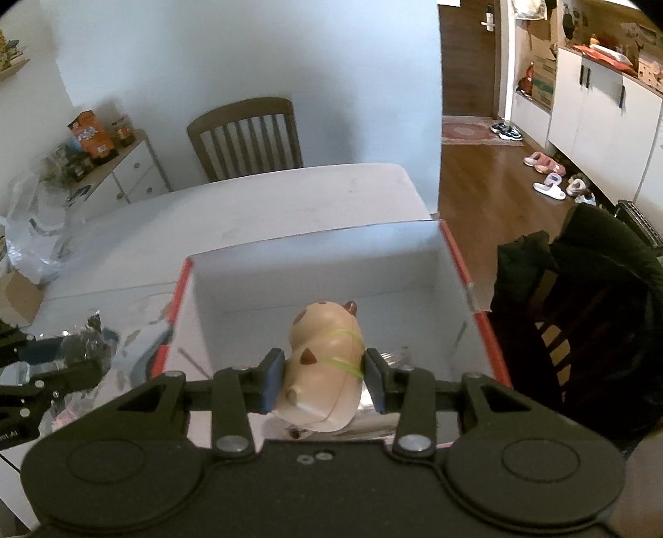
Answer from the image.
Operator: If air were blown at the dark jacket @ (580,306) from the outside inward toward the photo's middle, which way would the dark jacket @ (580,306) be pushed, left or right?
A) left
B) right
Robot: A
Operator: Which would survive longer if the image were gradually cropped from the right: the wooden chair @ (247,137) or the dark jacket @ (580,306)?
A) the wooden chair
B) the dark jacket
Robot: A
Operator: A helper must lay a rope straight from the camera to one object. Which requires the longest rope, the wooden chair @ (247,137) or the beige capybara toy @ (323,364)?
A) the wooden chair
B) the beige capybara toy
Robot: A
